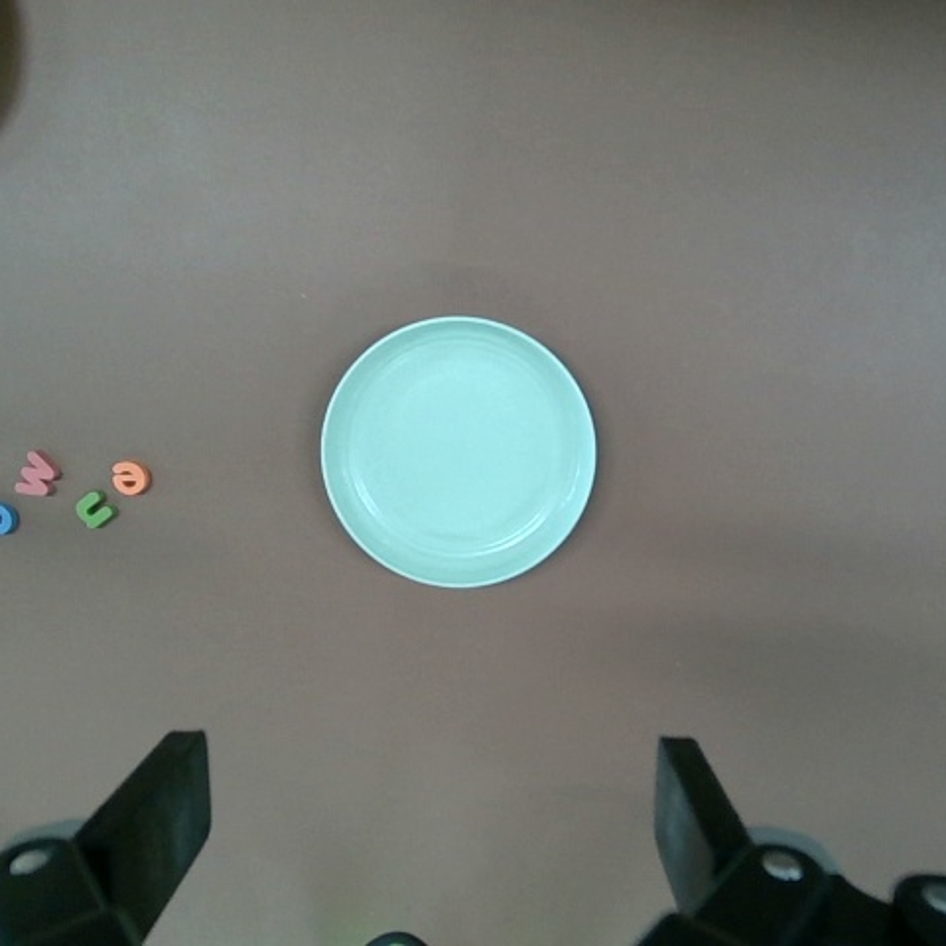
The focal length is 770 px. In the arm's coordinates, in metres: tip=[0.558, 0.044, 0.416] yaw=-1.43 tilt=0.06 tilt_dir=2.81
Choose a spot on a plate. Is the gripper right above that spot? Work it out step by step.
Plate: pixel (456, 428)
Spot straight below the gripper: (485, 460)
Error right in the picture ≈ -0.022 m
Error up in the picture ≈ 0.024 m
Picture right, in the arm's axes = (cos(yaw), sin(yaw)) = (cos(-1.43), sin(-1.43)) = (0.140, -0.990)
Picture up, in the arm's axes = (-sin(yaw), cos(yaw)) = (0.990, 0.140)
Move = error right * picture right + error up * picture up = -0.022 * (0.140, -0.990) + 0.024 * (0.990, 0.140) = (0.021, 0.025) m
Target = tip + move = (0.558, 0.044) + (0.021, 0.025) = (0.579, 0.069) m
Length of the move = sqrt(0.021^2 + 0.025^2) = 0.033 m
Lined up (within 0.02 m)? 0.033 >= 0.02, so no
